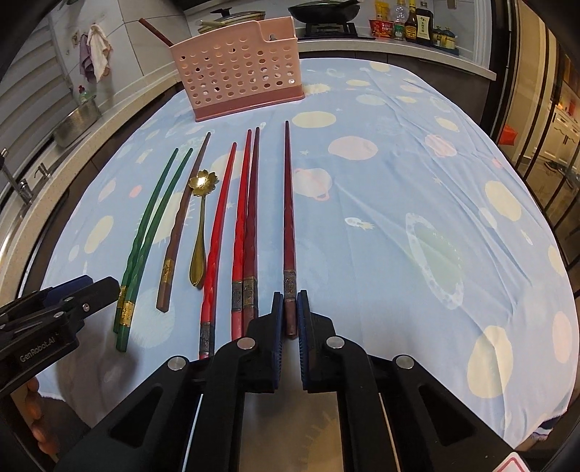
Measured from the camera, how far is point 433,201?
152 millimetres

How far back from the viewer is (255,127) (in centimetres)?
25.3

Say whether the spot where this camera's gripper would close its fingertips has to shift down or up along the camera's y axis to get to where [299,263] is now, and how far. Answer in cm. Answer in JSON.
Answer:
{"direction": "up", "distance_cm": 2.5}

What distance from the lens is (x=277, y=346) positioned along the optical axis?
0.244ft

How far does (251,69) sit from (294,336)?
332 mm

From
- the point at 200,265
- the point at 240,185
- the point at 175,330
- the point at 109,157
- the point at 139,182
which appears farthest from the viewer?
the point at 109,157

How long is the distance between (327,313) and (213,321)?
6.7 cm

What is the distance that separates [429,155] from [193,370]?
252 millimetres

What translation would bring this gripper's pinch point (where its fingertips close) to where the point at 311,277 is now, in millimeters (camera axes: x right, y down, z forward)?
(11, -17, 4)

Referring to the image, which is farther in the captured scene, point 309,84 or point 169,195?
point 309,84

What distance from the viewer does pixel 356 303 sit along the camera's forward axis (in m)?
0.120

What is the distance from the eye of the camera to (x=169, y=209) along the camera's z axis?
0.188m

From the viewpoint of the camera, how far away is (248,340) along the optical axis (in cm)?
7.3

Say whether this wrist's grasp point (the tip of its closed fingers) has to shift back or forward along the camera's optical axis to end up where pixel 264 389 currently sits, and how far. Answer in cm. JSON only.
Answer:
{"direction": "back", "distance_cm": 6.9}

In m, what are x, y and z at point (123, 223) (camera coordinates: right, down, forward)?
(-0.181, -0.022, 0.192)

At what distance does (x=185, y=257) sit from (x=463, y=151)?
30.6cm

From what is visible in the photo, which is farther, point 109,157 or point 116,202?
point 109,157

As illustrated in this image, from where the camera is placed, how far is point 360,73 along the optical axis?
372 millimetres

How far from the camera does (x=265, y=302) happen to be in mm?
128

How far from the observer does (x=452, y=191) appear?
6.15 inches

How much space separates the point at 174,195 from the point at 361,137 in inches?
7.91

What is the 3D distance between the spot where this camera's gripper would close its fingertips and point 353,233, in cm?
6.2

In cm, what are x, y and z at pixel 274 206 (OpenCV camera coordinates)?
(-1.3, -2.9, 16.9)

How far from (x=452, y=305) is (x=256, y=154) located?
0.695 feet

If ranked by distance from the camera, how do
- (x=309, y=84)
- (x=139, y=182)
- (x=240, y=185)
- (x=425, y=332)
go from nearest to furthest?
(x=425, y=332) < (x=240, y=185) < (x=139, y=182) < (x=309, y=84)

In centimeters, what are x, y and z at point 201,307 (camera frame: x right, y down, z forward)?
(-5.7, 4.0, 13.0)

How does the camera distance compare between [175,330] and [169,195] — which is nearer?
[175,330]
